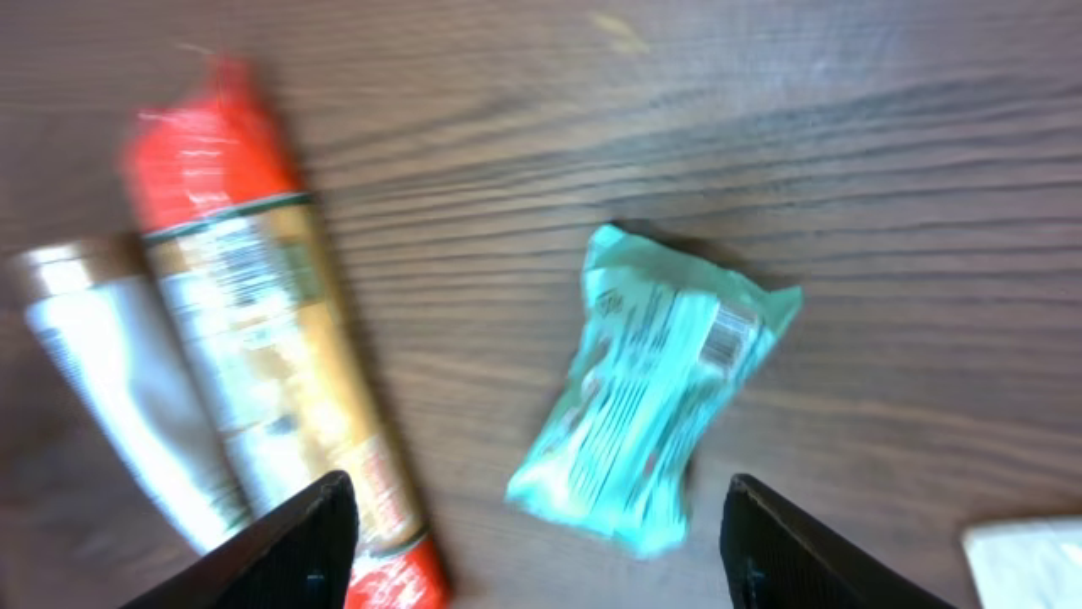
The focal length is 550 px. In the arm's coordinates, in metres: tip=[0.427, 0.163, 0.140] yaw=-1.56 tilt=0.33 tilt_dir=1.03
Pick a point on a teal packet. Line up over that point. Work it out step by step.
Teal packet: at (685, 323)
Going straight down, the gripper lands at: (627, 314)
Offset right in the image ≈ 0.022 m
Offset up in the image ≈ -0.001 m
Image right, in the arm's axes = (cos(yaw), sin(yaw)) = (cos(-1.56), sin(-1.56)) = (0.011, -1.000)
Image up, in the arm's axes = (-sin(yaw), cos(yaw)) = (1.000, 0.011)
Move = offset right · image right + offset up · image up = 0.022 · (0.011, -1.000) + (-0.001) · (1.000, 0.011) = (-0.001, -0.022) m
Target = tip + move = (0.427, 0.163) + (-0.001, -0.022) = (0.426, 0.141) m
Length of the move = √((-0.001)² + (-0.022)²) = 0.022 m
Lined up to begin with (within 0.02 m)? 0.022 ≥ 0.02, so no
